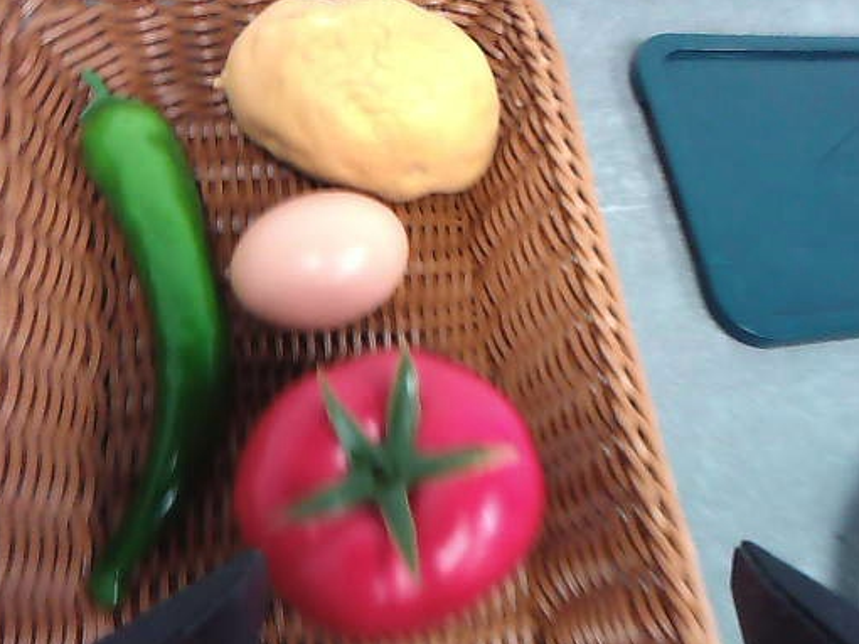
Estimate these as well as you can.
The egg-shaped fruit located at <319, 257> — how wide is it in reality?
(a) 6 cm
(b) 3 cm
(a)
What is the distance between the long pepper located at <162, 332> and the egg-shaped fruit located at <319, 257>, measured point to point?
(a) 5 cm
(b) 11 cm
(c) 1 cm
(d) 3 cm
(a)
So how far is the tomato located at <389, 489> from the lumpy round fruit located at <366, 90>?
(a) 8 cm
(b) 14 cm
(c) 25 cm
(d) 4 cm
(b)
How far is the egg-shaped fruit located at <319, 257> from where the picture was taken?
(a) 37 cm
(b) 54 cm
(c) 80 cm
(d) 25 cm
(d)
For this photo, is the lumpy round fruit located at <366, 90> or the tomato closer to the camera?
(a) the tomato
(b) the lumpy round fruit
(a)
